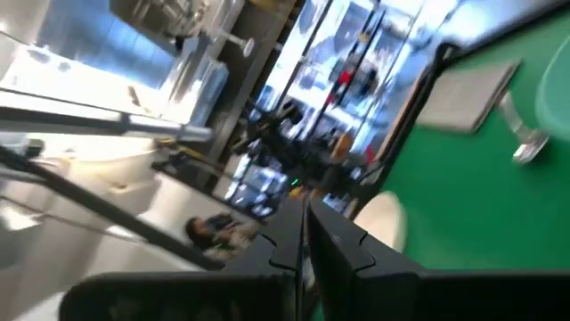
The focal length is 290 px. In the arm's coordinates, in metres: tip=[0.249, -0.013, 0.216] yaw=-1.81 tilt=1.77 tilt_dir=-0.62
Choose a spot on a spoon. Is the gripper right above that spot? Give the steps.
Spoon: at (531, 137)
Where the gripper would land: below the picture
Gap right in the picture ~ 0.166 m
Gap up in the picture ~ 0.187 m
Picture right, in the arm's axes = (cos(yaw), sin(yaw)) = (cos(-1.81), sin(-1.81)) = (-0.237, -0.972)
Picture up, in the arm's axes = (-sin(yaw), cos(yaw)) = (0.972, -0.237)
Move = gap right * picture right + gap up * picture up = 0.166 * (-0.237, -0.972) + 0.187 * (0.972, -0.237) = (0.142, -0.206) m
Target = tip + move = (0.249, -0.013) + (0.142, -0.206) = (0.391, -0.219) m
Distance to move = sqrt(0.142**2 + (-0.206)**2) = 0.250 m
Lined up (within 0.02 m)? 0.250 >= 0.02, so no
